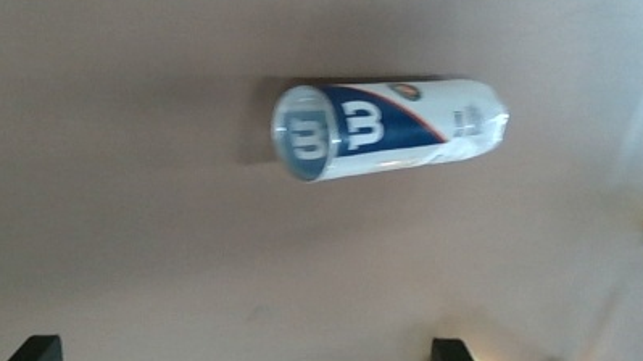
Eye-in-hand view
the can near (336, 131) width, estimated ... 71mm
